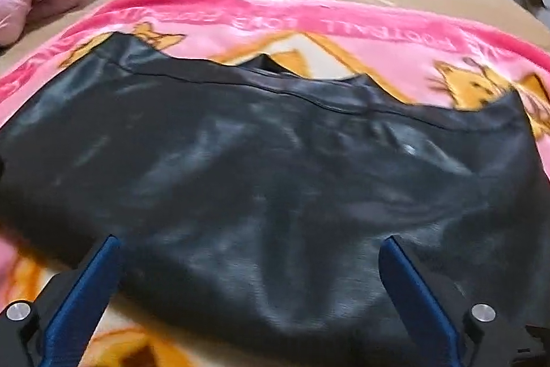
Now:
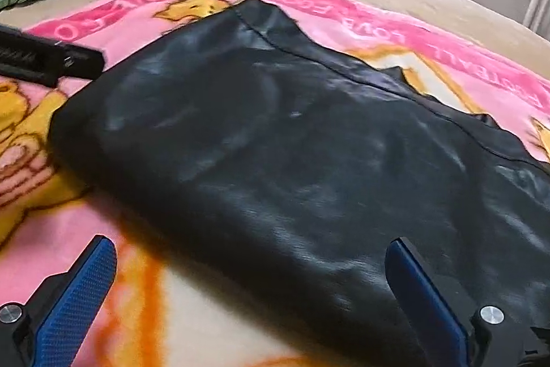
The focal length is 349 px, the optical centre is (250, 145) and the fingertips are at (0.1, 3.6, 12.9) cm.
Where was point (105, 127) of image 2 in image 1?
[1, 176]
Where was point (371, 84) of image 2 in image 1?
[215, 82]
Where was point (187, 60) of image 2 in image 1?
[57, 104]
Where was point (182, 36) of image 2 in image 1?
[54, 84]
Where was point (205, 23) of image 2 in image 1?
[73, 68]
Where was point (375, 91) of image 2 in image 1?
[219, 87]
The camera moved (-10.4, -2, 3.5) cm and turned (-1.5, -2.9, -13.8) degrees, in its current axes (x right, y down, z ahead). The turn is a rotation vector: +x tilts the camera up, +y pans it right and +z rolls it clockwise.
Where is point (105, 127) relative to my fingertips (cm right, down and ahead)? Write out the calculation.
In image 1: (1, 176)
Lens distortion: too large to triangulate
Depth by eye ~ 20.3 cm
Right of the camera ~ -9.0 cm
Down from the camera ~ -1.1 cm
From the fingertips = (right, down, depth) - fingertips = (-9.0, -1.1, 20.3) - (0.1, 3.6, 12.9) = (-9.1, -4.7, 7.4) cm
Between the fingers? no
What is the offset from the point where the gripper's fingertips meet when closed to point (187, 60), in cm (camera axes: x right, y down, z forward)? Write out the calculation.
In image 1: (57, 104)
Lens distortion: too large to triangulate
Depth by eye ~ 26.5 cm
Right of the camera ~ -5.0 cm
Down from the camera ~ -6.7 cm
From the fingertips = (right, down, depth) - fingertips = (-5.0, -6.7, 26.5) - (0.1, 3.6, 12.9) = (-5.1, -10.3, 13.6) cm
Between the fingers? no
